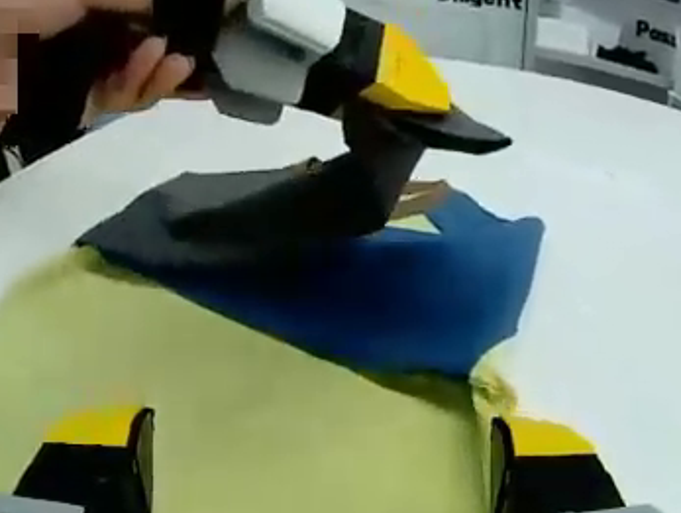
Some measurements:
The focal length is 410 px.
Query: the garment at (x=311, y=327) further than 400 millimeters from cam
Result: No
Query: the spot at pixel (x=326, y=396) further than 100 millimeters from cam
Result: Yes
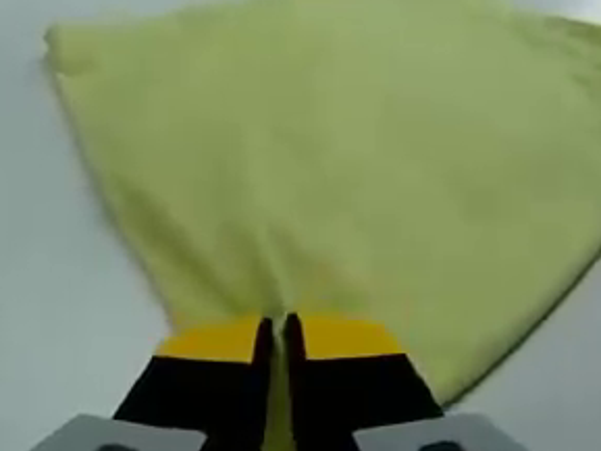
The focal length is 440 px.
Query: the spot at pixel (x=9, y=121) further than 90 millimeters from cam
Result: Yes
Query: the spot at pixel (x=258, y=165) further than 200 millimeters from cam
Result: No
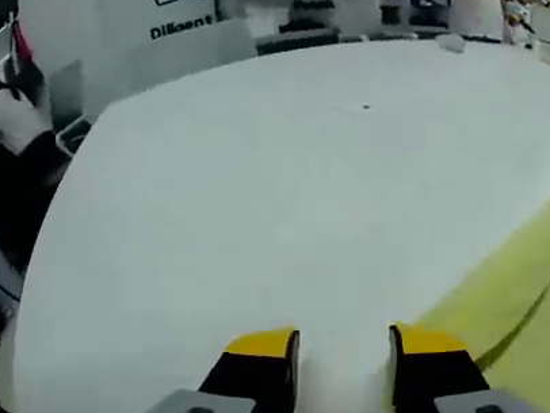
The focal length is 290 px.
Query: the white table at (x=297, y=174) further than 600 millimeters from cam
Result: No
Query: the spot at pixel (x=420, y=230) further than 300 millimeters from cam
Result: No
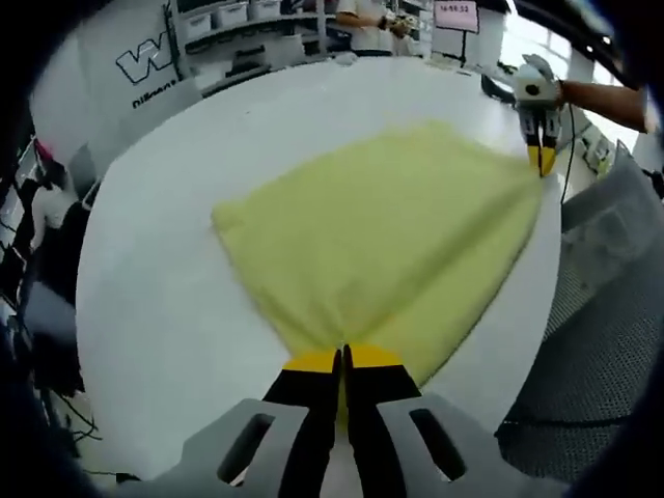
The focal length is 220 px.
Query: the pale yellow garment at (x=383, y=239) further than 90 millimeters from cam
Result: Yes
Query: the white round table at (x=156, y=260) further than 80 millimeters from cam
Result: Yes
